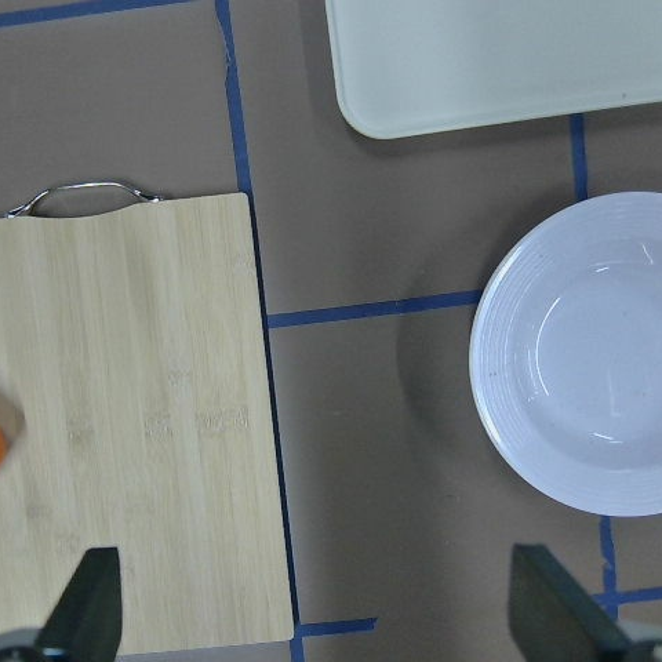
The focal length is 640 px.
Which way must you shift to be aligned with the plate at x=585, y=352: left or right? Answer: From what I can see, right.
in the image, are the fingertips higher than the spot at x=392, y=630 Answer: Yes.
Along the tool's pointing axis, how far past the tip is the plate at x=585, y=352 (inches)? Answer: Around 12.0 in forward.
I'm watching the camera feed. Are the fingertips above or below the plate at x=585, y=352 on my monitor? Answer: The fingertips appear below the plate at x=585, y=352 in the camera image.
